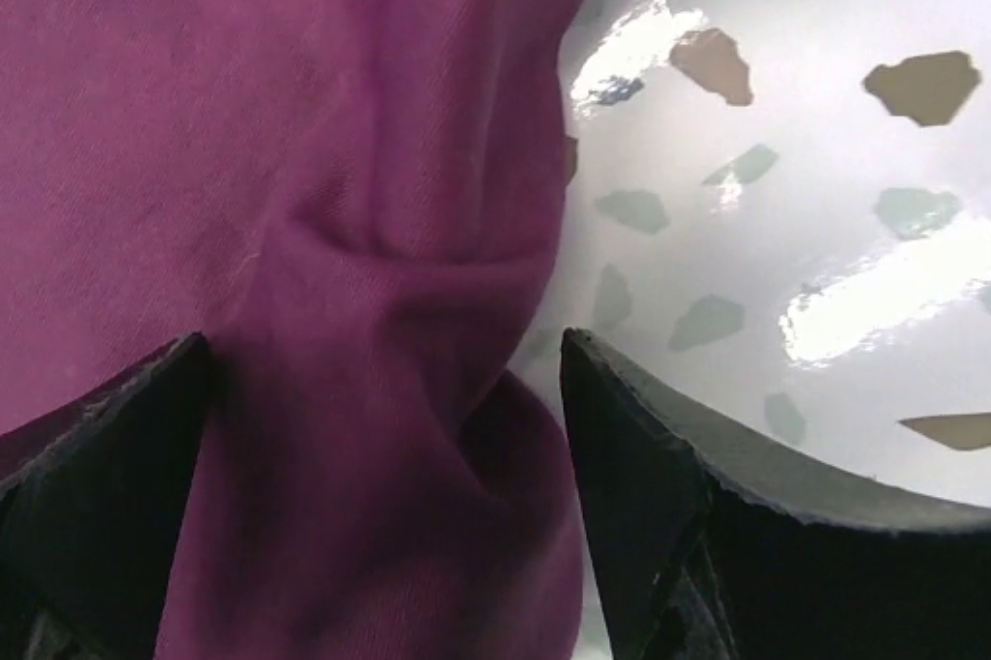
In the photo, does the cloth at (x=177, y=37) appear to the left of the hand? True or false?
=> True
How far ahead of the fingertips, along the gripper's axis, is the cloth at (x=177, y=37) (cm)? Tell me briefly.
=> Estimated 4.1 centimeters.
